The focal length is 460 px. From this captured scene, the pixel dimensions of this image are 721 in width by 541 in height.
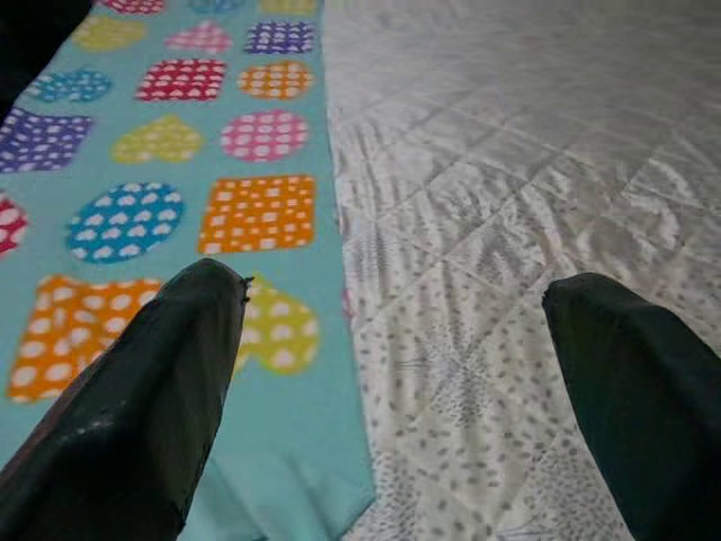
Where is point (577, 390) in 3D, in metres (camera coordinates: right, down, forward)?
(0.043, 0.024, 0.091)

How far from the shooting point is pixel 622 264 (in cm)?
50.9

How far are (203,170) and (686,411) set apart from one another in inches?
24.86

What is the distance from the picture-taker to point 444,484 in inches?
14.03

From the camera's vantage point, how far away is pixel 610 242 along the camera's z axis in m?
0.531

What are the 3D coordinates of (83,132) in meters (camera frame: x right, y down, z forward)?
(-0.408, -0.199, 0.675)

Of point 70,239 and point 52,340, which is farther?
point 70,239

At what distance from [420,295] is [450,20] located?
29.74 inches

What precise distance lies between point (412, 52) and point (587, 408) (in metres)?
0.900

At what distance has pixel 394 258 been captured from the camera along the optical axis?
1.686 feet

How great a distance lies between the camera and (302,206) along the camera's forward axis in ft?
1.870

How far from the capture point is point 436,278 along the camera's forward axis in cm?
49.4

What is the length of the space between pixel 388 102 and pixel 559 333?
70.8 centimetres

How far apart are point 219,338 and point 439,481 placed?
328 millimetres

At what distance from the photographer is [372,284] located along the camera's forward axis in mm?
489

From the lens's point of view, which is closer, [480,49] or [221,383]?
[221,383]

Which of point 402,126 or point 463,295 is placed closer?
point 463,295

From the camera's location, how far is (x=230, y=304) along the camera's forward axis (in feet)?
0.290

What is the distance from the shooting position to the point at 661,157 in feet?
2.131

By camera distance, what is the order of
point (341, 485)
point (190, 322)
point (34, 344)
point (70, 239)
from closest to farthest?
point (190, 322), point (341, 485), point (34, 344), point (70, 239)

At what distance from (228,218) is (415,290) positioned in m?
0.244

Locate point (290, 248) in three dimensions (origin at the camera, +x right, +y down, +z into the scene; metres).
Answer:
(-0.080, -0.021, 0.521)

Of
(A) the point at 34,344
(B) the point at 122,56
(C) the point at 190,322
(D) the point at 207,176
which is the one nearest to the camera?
(C) the point at 190,322
